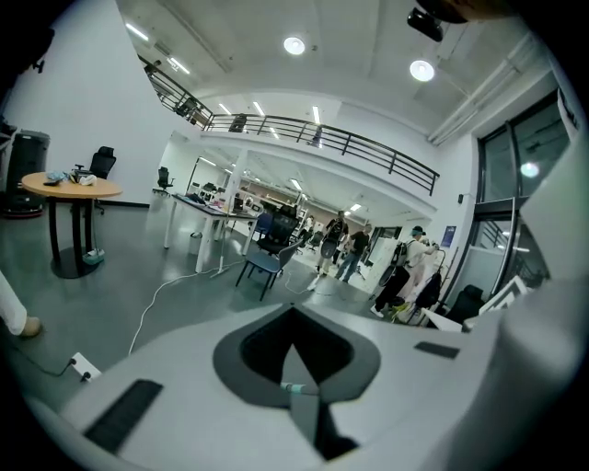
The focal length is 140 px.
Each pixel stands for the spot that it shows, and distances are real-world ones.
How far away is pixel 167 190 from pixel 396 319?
266.13 inches

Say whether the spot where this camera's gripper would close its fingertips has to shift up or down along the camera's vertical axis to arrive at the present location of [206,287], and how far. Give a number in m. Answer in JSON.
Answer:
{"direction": "down", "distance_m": 0.482}

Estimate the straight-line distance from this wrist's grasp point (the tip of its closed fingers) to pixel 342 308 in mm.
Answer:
2301

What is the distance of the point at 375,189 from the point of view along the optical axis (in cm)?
281.9

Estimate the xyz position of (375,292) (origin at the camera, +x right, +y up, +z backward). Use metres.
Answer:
(1.877, -1.344, -2.853)

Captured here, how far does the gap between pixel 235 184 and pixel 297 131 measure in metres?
2.20

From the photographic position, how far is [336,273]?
11.508ft

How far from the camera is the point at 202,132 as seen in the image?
3.26 meters

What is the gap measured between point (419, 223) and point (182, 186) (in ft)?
23.87

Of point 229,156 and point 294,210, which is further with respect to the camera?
point 229,156

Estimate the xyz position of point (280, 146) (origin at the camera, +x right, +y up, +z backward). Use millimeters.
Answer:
(-360, 2214, -3090)

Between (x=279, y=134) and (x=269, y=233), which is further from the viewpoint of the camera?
(x=279, y=134)

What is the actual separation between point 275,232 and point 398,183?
9.553 feet

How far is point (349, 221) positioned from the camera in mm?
4409

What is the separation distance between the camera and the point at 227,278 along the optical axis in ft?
5.14

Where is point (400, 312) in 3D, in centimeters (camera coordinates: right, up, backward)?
(175.3, -127.0, -179.4)

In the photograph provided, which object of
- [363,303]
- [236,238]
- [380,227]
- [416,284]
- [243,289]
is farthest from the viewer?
[380,227]

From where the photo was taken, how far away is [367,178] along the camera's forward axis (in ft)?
9.23

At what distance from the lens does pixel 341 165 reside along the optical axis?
2909 millimetres

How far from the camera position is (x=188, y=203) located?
4.186 feet

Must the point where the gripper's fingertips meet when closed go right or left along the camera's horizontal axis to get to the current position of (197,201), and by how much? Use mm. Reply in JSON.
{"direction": "left", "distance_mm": 1155}

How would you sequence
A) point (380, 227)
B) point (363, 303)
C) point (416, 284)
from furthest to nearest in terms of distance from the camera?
point (380, 227) > point (363, 303) > point (416, 284)

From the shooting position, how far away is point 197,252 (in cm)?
168.5

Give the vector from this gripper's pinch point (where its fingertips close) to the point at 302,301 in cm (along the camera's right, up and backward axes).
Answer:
(9.6, -84.8, -168.7)

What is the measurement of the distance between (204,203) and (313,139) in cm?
305.3

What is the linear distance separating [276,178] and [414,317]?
16.446ft

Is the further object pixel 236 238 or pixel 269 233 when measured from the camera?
pixel 236 238
